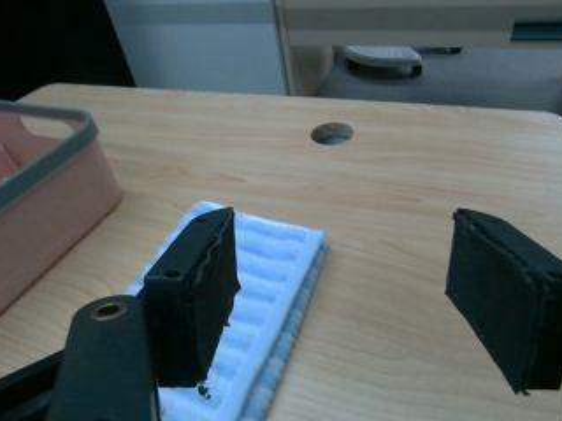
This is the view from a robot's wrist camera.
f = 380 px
At what distance from the camera does the point at x=116, y=269 appear? Give it in millimeters. A rough figure will do. Return JSON.

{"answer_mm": 332}

At what distance from the camera does the towel seen at x=278, y=264 appear? Give it in millimeters. A rough figure will do. Return JSON.

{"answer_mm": 280}

At what distance from the camera does the point at x=43, y=353 appear? Give it in millimeters. A rough figure will do. Return JSON.

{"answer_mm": 281}

At what distance from the camera does the point at x=492, y=320 appear? Give it in millimeters. A rough figure will do. Return JSON.

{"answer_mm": 76}

At what distance from the camera does the point at x=496, y=214 appear? Give it in millimeters. A rough figure will do. Return JSON.

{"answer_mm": 306}

At what distance from the camera does the point at x=271, y=23 appear? Give it in millimeters. A rough figure will do. Return JSON.

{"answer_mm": 1403}

Using depth, how far is the towel seen at x=278, y=264 from the point at x=496, y=214? Give it in millimeters. A rough figure will do. Return JSON.

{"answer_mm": 187}

camera to the point at x=541, y=256 distance pls
Give it in millimeters. A rough figure will do. Return JSON.

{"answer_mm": 68}

